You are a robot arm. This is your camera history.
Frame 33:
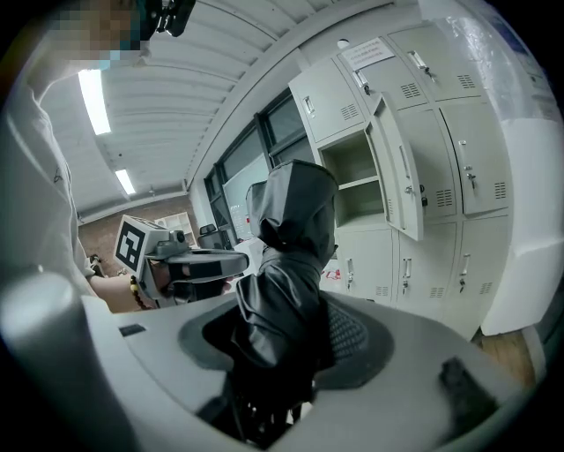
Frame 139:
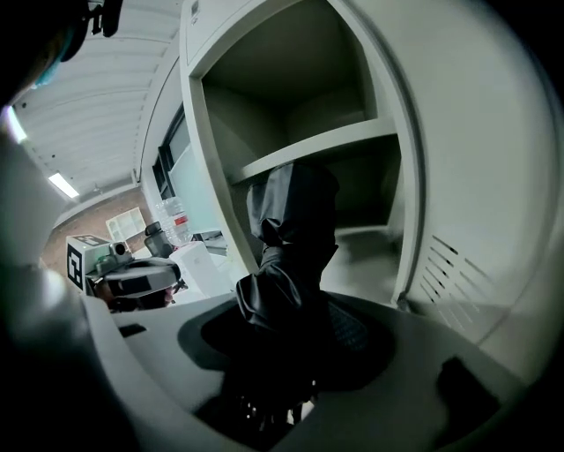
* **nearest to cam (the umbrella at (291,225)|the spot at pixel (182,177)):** The umbrella at (291,225).
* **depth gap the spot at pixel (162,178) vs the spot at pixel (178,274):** 234.3 cm.
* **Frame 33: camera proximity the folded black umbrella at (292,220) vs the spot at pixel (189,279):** The folded black umbrella at (292,220).
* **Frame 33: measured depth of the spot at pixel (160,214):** 344.9 cm.
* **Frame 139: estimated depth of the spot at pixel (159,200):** 270.6 cm.
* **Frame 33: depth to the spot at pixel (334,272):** 113.9 cm.
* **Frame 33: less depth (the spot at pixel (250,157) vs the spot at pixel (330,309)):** The spot at pixel (330,309).
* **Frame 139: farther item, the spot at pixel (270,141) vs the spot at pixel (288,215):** The spot at pixel (270,141).
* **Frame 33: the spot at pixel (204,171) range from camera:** 337.7 cm.
